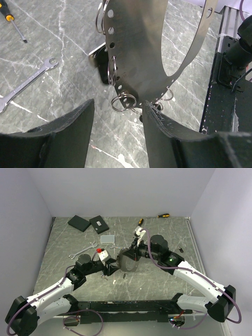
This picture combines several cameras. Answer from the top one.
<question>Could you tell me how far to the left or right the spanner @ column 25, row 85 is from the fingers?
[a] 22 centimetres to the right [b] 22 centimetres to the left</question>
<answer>[b]</answer>
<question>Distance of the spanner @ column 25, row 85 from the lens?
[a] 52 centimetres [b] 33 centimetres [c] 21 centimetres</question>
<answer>[b]</answer>
